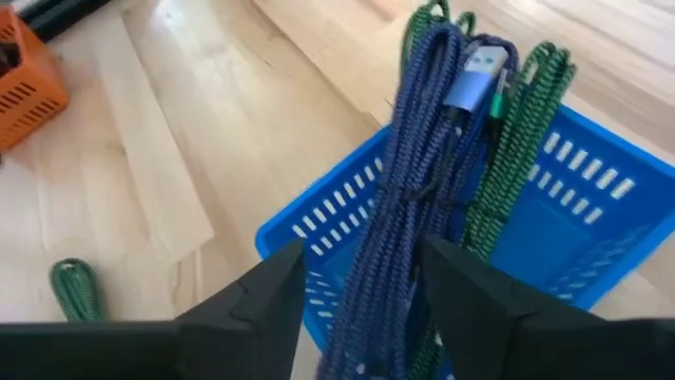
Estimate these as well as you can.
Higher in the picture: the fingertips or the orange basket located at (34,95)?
the orange basket located at (34,95)

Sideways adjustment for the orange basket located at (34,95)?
12.2 in to the left

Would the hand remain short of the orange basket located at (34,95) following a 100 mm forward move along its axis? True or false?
true

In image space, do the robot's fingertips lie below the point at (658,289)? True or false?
false

